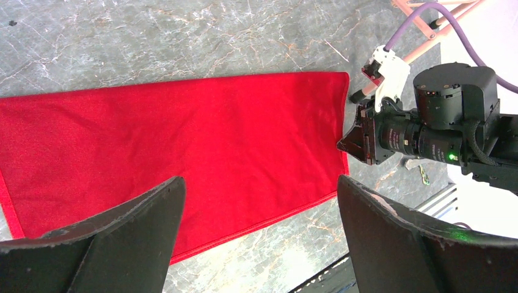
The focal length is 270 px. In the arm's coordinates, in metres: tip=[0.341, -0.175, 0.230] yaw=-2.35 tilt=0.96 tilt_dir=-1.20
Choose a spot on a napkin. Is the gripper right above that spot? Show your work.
Napkin: pixel (184, 141)
Spot straight below the gripper: (174, 157)
Gap right in the image: about 0.012 m
Gap up in the image: about 0.020 m
Image right, in the arm's axes = (cos(yaw), sin(yaw)) = (cos(-2.35), sin(-2.35)) = (-0.703, -0.711)
Image up, in the arm's axes = (-sin(yaw), cos(yaw)) = (0.711, -0.703)
Move = gap right * image right + gap up * image up = 0.012 * (-0.703, -0.711) + 0.020 * (0.711, -0.703) = (0.006, -0.023) m
New position = tip + move = (0.341, -0.175) + (0.006, -0.023) = (0.347, -0.198) m
Length of the move = sqrt(0.006^2 + (-0.023)^2) = 0.024 m
Lined up (within 0.02 m)? 0.024 >= 0.02, so no
